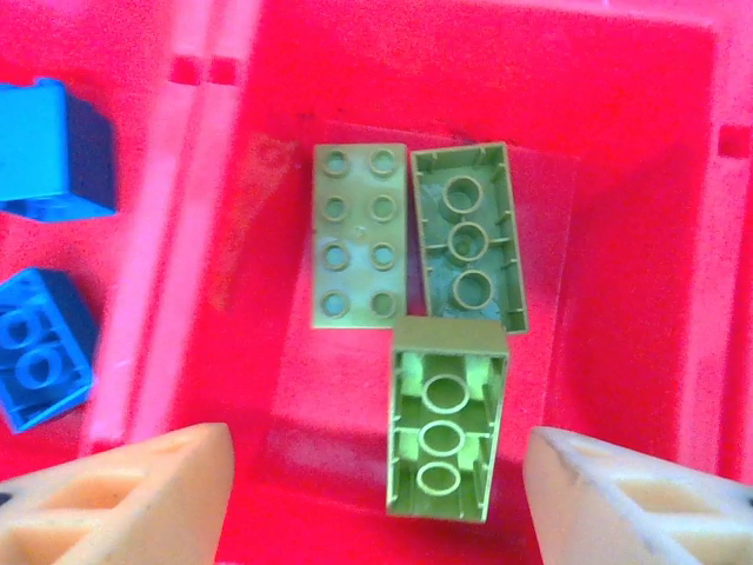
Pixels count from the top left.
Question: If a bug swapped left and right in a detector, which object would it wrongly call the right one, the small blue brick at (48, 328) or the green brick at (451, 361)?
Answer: The small blue brick.

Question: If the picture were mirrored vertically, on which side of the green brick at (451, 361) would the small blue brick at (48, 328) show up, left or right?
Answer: Left.

